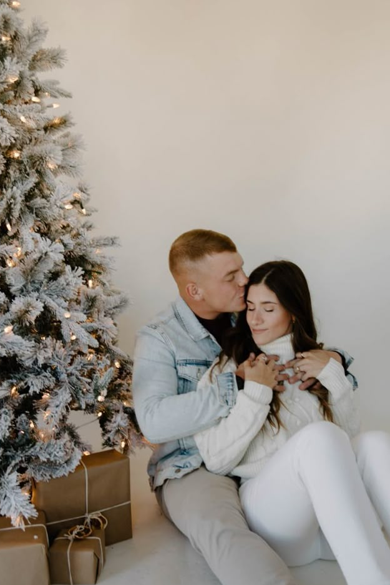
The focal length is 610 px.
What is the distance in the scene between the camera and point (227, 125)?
264 centimetres

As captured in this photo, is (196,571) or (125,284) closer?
(196,571)

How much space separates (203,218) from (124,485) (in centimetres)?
119

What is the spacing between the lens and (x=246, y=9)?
104 inches

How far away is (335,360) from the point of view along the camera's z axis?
66.0 inches

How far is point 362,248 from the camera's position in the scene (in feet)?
9.29

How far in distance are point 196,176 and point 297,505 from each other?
1565 millimetres

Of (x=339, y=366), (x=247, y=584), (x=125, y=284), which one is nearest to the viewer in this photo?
(x=247, y=584)

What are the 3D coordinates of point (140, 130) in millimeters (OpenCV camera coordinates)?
(-222, -663, 2512)

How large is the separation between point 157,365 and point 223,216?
3.26 feet

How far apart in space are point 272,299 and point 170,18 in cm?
147

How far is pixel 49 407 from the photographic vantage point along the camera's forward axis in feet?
5.34

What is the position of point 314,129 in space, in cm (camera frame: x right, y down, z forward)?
(53, -73, 275)

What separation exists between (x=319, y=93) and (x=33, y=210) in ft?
5.36

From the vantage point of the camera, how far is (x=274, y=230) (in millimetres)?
2642

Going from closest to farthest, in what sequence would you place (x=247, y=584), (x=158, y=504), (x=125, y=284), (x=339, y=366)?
(x=247, y=584) < (x=339, y=366) < (x=158, y=504) < (x=125, y=284)

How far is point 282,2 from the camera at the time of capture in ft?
8.83

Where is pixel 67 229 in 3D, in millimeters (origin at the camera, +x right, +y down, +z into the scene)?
(-362, -178, 1736)

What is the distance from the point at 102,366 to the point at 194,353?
0.95 feet

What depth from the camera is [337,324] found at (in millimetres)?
2727

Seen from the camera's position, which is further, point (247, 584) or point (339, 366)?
point (339, 366)

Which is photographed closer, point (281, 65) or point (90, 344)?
point (90, 344)

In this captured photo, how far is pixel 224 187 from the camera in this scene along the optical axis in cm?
262
